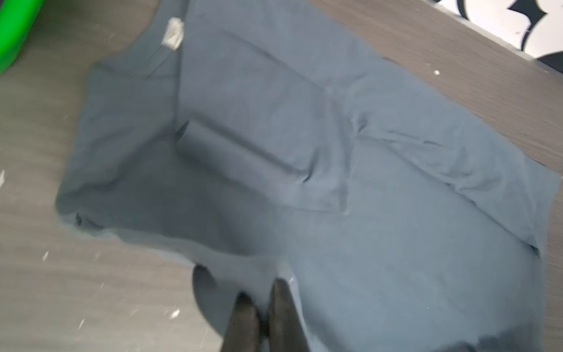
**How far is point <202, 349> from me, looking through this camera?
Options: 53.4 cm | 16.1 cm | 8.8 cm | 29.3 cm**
29.3 cm

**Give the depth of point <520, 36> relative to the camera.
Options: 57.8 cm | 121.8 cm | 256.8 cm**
57.8 cm

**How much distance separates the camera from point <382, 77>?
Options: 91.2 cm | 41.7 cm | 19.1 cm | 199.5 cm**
41.7 cm

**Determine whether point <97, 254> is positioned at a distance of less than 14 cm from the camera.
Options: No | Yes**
No

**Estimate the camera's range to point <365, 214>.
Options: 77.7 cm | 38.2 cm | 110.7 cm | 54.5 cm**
38.2 cm

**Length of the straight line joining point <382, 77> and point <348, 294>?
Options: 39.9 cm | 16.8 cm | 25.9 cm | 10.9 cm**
25.9 cm

